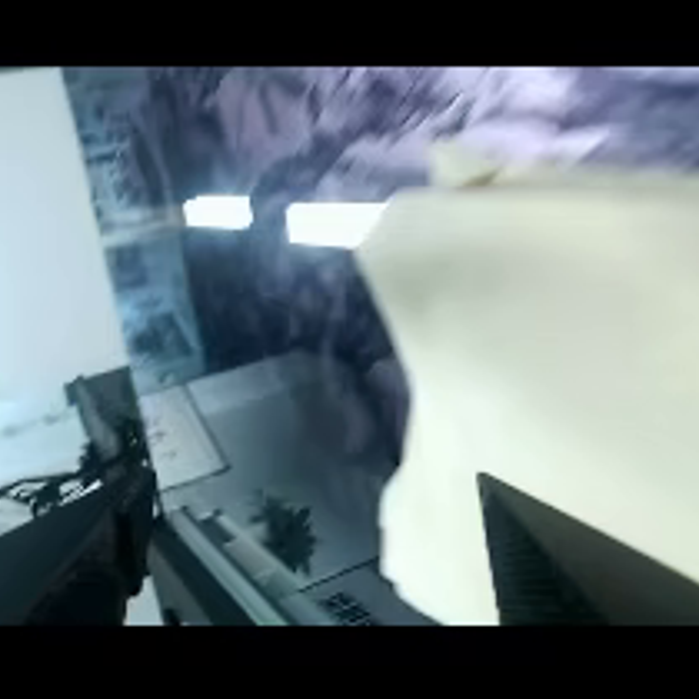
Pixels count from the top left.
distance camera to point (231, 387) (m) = 0.601
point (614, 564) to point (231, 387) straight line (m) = 0.530
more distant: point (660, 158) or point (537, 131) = point (537, 131)
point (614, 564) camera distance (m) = 0.085
